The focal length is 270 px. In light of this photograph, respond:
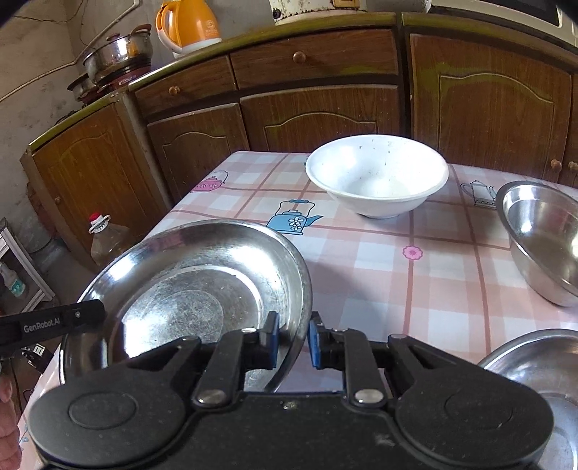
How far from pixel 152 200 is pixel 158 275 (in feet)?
2.557

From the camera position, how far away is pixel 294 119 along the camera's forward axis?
22.12 inches

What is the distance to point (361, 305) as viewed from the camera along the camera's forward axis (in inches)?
8.02

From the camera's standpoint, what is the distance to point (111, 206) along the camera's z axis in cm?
80.2

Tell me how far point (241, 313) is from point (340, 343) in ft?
0.360

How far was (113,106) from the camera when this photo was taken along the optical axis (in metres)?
0.626

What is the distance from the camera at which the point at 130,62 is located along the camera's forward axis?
2.232 feet

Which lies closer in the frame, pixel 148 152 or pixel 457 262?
pixel 457 262

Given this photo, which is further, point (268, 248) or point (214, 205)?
point (214, 205)

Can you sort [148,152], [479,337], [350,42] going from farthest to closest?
[148,152], [350,42], [479,337]

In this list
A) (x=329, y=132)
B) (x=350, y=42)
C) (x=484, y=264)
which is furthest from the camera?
(x=329, y=132)

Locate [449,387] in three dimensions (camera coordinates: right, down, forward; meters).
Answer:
(0.040, 0.034, 0.053)

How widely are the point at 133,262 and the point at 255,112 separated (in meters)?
0.504

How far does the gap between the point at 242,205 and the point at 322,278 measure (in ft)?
0.533

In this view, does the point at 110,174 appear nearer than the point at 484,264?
No

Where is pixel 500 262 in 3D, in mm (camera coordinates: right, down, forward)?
(200, 8, 198)

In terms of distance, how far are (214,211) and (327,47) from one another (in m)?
0.405

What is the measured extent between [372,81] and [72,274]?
1.556 m

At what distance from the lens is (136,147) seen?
74.0 centimetres

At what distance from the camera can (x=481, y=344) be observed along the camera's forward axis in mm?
152

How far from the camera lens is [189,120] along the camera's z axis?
2.129ft

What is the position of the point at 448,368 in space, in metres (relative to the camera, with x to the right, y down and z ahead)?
(0.044, 0.032, 0.061)

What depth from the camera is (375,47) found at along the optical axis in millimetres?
386
